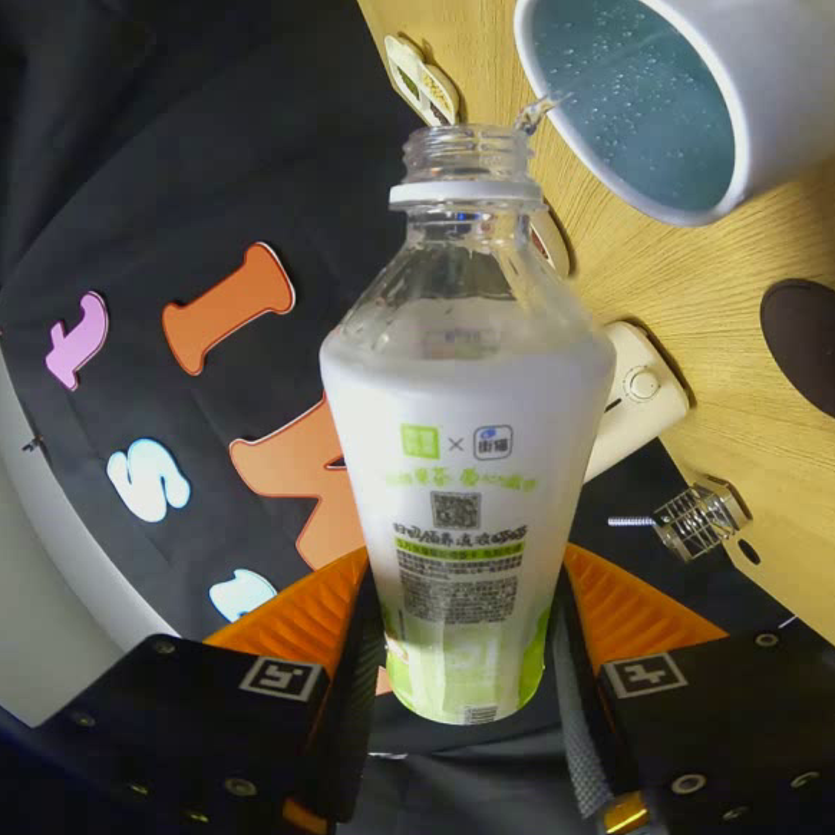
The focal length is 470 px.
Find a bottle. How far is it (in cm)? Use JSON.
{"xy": [466, 432], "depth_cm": 7.6}
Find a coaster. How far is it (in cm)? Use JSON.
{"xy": [828, 352], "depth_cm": 21.9}
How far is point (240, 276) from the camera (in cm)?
79.7
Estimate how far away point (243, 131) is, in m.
0.797
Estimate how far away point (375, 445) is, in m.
0.083
